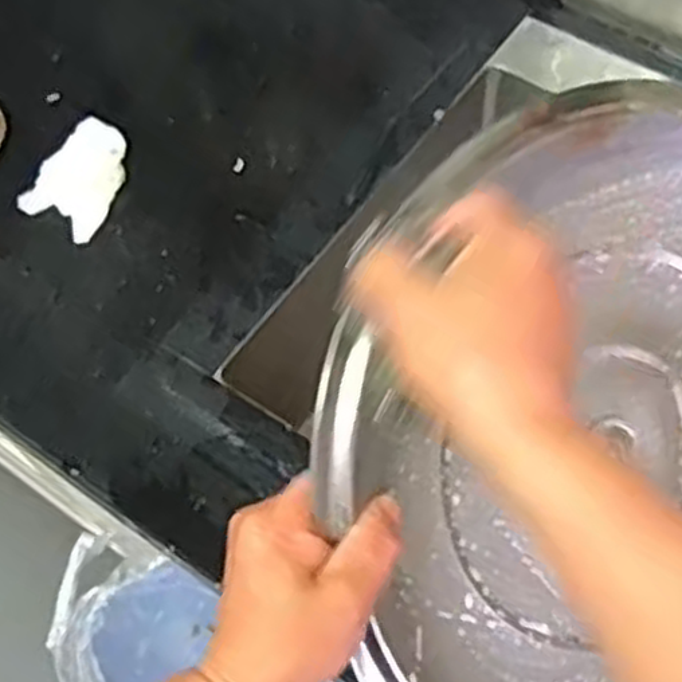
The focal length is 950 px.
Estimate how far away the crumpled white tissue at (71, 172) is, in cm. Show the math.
Edges: (99, 119), (30, 216)
Actual span ≈ 8.9 cm
Span in pixels = √((99 - 30)² + (216 - 119)²) = 119 px
Depth = focal length × actual span / span in pixels = 950 × 8.9 / 119 = 71.1 cm
